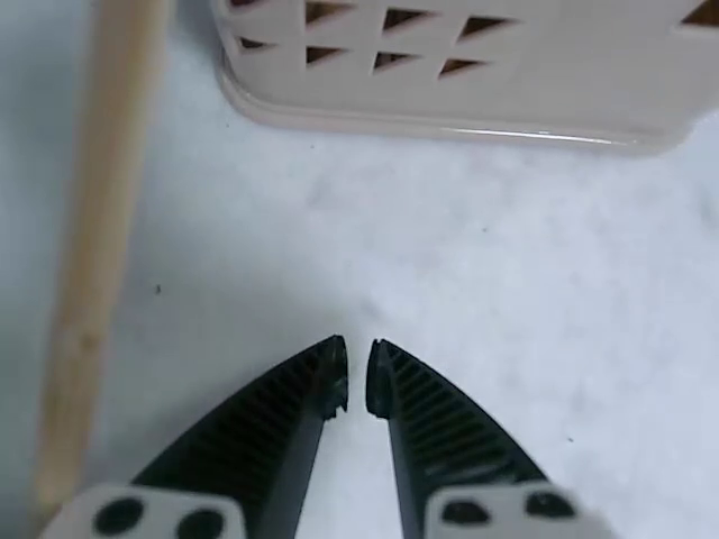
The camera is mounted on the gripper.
Seen from the camera, the surface at (372, 477) lies at a depth of 157 mm.
The camera's distance to the surface at (439, 29) comes out to 149 mm.
distance from the surface at (372, 477) to the surface at (439, 29) is roughly 136 mm
